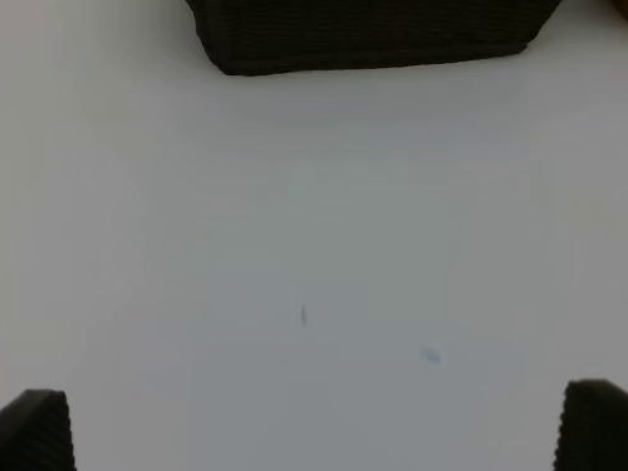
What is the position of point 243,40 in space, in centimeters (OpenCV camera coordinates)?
(-4.7, -12.8, 49.7)

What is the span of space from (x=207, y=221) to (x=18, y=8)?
0.783 feet

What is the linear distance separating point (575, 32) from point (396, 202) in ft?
0.731

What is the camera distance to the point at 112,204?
1.516ft

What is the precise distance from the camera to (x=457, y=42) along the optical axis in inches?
21.06

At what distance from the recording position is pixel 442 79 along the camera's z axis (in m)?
0.543

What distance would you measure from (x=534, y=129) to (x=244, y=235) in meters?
0.215

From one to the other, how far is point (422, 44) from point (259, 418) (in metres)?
0.285

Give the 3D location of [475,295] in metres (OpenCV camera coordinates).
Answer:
(0.092, 0.034, 0.442)

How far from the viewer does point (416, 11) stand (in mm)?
499

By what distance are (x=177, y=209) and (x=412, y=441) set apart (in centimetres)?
19.3

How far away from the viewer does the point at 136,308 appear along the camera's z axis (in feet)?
1.386

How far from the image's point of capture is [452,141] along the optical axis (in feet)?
1.678

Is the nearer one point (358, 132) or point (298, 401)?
point (298, 401)

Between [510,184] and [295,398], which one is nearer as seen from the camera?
[295,398]

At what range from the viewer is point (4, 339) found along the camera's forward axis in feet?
1.334

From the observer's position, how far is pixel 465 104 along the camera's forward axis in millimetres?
531

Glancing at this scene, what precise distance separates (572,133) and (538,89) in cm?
4.3

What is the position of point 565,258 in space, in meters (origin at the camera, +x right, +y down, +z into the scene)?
(0.149, 0.013, 0.463)

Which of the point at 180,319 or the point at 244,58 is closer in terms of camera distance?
the point at 180,319

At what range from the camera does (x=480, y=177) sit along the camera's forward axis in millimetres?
495
